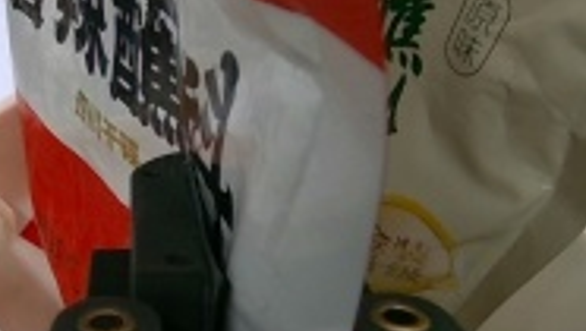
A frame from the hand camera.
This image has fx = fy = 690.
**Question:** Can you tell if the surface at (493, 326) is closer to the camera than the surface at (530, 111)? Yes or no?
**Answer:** no

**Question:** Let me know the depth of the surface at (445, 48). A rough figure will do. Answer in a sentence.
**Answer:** In this image, the depth of the surface at (445, 48) is roughly 13 centimetres.

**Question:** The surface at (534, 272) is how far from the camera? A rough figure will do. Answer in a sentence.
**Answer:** The photo places the surface at (534, 272) at a depth of 14 centimetres.

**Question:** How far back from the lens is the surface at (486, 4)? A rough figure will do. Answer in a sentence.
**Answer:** The surface at (486, 4) has a depth from the camera of 13 centimetres.

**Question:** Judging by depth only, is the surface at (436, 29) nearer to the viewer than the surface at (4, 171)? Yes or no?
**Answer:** yes

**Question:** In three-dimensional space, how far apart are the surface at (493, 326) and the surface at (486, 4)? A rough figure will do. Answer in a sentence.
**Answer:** The distance separating the surface at (493, 326) and the surface at (486, 4) is roughly 7 centimetres.

